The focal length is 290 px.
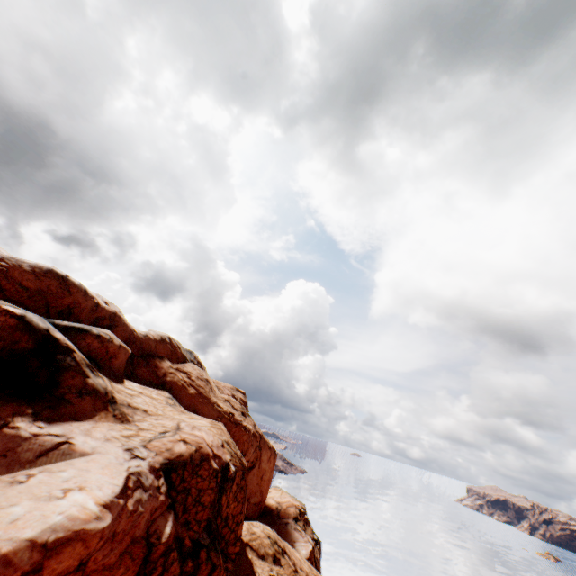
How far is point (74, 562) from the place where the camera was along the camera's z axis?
941 centimetres

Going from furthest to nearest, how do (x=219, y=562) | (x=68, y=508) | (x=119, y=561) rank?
(x=219, y=562)
(x=119, y=561)
(x=68, y=508)

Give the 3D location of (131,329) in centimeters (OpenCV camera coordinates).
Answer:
(-1506, 404, 2778)

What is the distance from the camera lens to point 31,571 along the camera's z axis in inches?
334

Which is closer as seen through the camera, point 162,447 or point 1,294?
point 162,447

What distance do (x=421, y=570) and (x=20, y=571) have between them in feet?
318

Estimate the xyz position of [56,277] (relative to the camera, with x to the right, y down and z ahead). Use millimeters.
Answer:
(-18156, -811, 22562)

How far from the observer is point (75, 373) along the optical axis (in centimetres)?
1700

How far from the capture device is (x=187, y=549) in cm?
1338

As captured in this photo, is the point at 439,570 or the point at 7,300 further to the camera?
the point at 439,570

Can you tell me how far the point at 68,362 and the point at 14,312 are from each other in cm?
389

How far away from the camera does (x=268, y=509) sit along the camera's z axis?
38.0 metres

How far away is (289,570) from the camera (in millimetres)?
22031

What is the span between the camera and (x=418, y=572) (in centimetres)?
6919

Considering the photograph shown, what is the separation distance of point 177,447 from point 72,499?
6146mm

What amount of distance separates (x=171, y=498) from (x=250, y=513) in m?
26.0

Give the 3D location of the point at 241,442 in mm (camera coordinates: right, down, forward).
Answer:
(-4946, 16472, 30734)

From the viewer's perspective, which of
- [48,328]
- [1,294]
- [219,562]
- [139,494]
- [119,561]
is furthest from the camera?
[1,294]

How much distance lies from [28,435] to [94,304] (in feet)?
44.3

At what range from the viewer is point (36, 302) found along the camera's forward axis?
2103 cm

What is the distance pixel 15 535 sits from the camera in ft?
29.3

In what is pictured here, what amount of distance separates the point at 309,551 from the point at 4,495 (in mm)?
32425

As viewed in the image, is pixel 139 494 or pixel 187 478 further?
pixel 187 478
